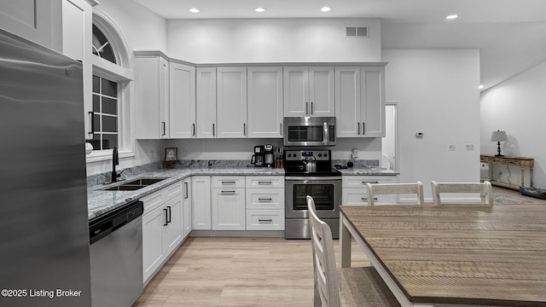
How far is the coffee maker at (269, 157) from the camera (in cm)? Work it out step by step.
Edge pixels: (269, 144), (269, 167)
Actual span ≈ 34.2 cm
Apparent span = 167 − 144 = 23 px
Focal length ≈ 290 px
Depth = focal length × actual span / apparent span = 290 × 34.2 / 23 = 431.2 cm
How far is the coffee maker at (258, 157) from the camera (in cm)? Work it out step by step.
Edge pixels: (257, 145), (257, 166)
Actual span ≈ 32.3 cm
Apparent span = 166 − 145 = 21 px
Depth = focal length × actual span / apparent span = 290 × 32.3 / 21 = 446.0 cm
